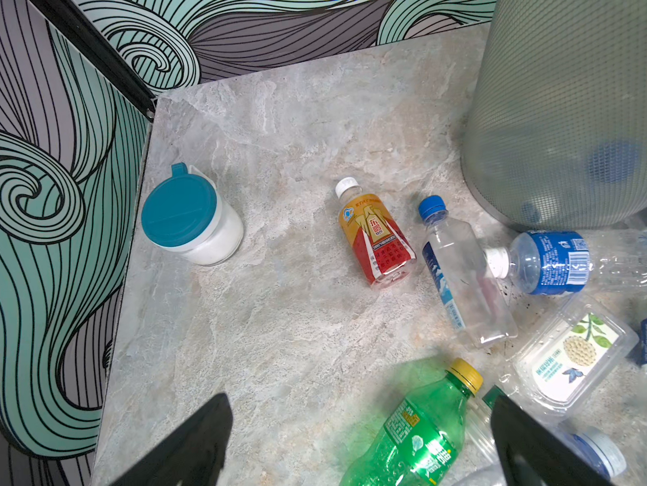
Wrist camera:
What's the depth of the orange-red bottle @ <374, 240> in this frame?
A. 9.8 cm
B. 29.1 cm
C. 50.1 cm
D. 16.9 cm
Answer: B
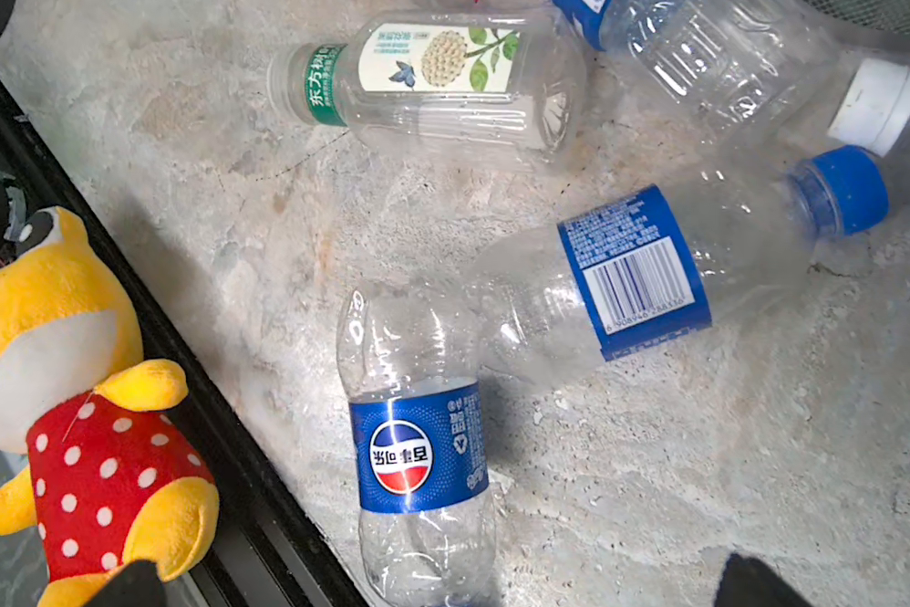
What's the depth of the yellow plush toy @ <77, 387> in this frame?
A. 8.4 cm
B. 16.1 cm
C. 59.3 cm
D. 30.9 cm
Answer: D
